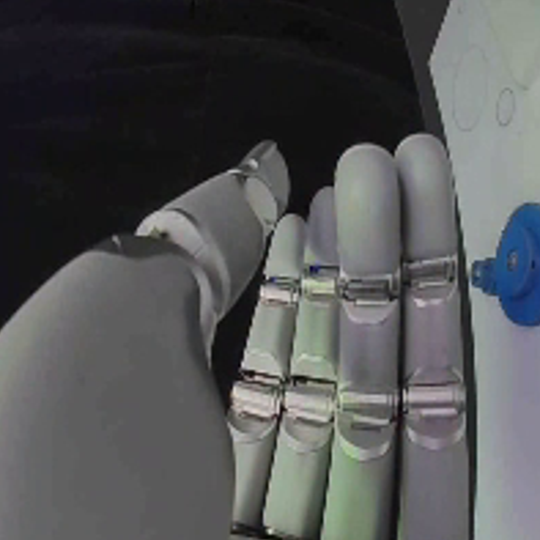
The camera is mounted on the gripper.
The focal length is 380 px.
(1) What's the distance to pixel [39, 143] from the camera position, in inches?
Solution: Looks like 28.8 in.
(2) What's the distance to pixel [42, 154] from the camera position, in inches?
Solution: Looks like 28.3 in.
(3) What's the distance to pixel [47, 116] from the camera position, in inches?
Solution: Looks like 29.7 in.
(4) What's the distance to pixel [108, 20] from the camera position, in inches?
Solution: Looks like 33.3 in.
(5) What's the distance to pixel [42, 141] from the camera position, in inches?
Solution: Looks like 28.9 in.
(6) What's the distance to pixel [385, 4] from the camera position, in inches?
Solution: Looks like 33.0 in.
